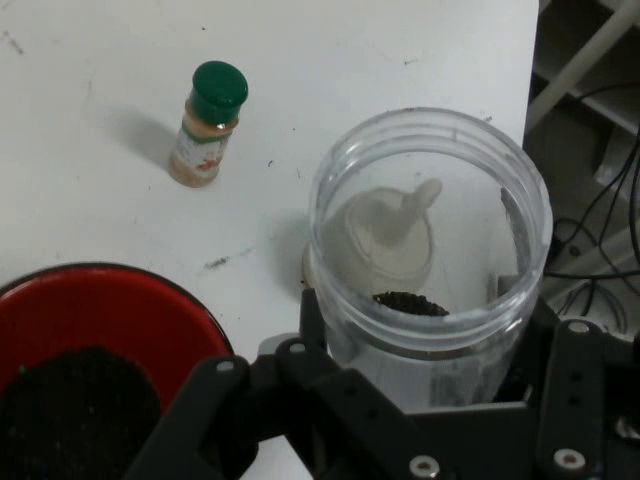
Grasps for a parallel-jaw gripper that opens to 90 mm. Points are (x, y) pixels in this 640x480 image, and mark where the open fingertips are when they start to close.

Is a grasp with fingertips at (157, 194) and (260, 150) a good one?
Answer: No

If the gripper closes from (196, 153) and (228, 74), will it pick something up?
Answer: Yes

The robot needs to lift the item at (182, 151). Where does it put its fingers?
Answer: [[170, 95], [252, 127]]

